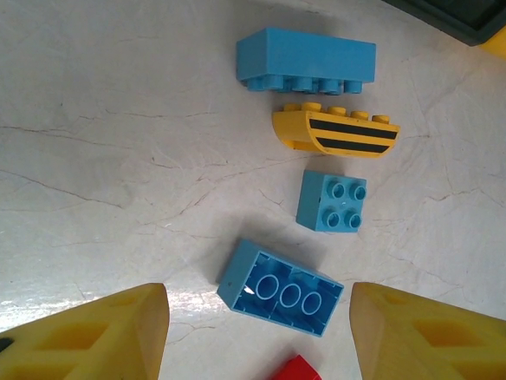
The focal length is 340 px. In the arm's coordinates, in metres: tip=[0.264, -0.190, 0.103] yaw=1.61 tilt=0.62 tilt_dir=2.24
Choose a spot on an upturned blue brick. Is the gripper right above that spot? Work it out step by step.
Upturned blue brick: pixel (280, 287)
Where the gripper would land: (171, 230)
Offset right in the image ≈ 0.050 m
Offset up in the image ≈ -0.033 m
Image right, in the arm's axes = (cos(yaw), sin(yaw)) = (cos(1.61), sin(1.61)) = (-0.039, 0.999)
Image up, in the arm's axes = (-sin(yaw), cos(yaw)) = (-0.999, -0.039)
Move = offset right × image right + offset up × image up = 0.050 × (-0.039, 0.999) + (-0.033) × (-0.999, -0.039) = (0.031, 0.051) m
New position = tip + move = (0.264, -0.190) + (0.031, 0.051) = (0.295, -0.139) m
Distance to move = √(0.031² + 0.051²) = 0.060 m
Lined up (within 0.02 m)? 0.060 ≥ 0.02, so no
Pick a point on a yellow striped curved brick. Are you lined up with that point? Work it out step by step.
Yellow striped curved brick: pixel (334, 129)
Where the gripper would land: (171, 230)
Offset right in the image ≈ 0.071 m
Offset up in the image ≈ 0.047 m
Image right, in the arm's axes = (cos(yaw), sin(yaw)) = (cos(1.61), sin(1.61)) = (-0.039, 0.999)
Image up, in the arm's axes = (-sin(yaw), cos(yaw)) = (-0.999, -0.039)
Move = offset right × image right + offset up × image up = 0.071 × (-0.039, 0.999) + 0.047 × (-0.999, -0.039) = (-0.050, 0.069) m
New position = tip + move = (0.264, -0.190) + (-0.050, 0.069) = (0.214, -0.121) m
Distance to move = √((-0.050)² + 0.069²) = 0.085 m
Lined up (within 0.02 m)? 0.085 ≥ 0.02, so no
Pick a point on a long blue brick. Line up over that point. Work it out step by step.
Long blue brick: pixel (306, 61)
Where the gripper would land: (171, 230)
Offset right in the image ≈ 0.054 m
Offset up in the image ≈ 0.078 m
Image right, in the arm's axes = (cos(yaw), sin(yaw)) = (cos(1.61), sin(1.61)) = (-0.039, 0.999)
Image up, in the arm's axes = (-sin(yaw), cos(yaw)) = (-0.999, -0.039)
Move = offset right × image right + offset up × image up = 0.054 × (-0.039, 0.999) + 0.078 × (-0.999, -0.039) = (-0.080, 0.051) m
New position = tip + move = (0.264, -0.190) + (-0.080, 0.051) = (0.184, -0.139) m
Distance to move = √((-0.080)² + 0.051²) = 0.095 m
Lined up before moving (within 0.02 m)? 0.095 ≥ 0.02, so no
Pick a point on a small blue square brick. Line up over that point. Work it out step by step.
Small blue square brick: pixel (332, 202)
Where the gripper would land: (171, 230)
Offset right in the image ≈ 0.082 m
Offset up in the image ≈ 0.008 m
Image right, in the arm's axes = (cos(yaw), sin(yaw)) = (cos(1.61), sin(1.61)) = (-0.039, 0.999)
Image up, in the arm's axes = (-sin(yaw), cos(yaw)) = (-0.999, -0.039)
Move = offset right × image right + offset up × image up = 0.082 × (-0.039, 0.999) + 0.008 × (-0.999, -0.039) = (-0.011, 0.082) m
New position = tip + move = (0.264, -0.190) + (-0.011, 0.082) = (0.253, -0.108) m
Distance to move = √((-0.011)² + 0.082²) = 0.083 m
Lined up before moving (within 0.02 m)? 0.083 ≥ 0.02, so no
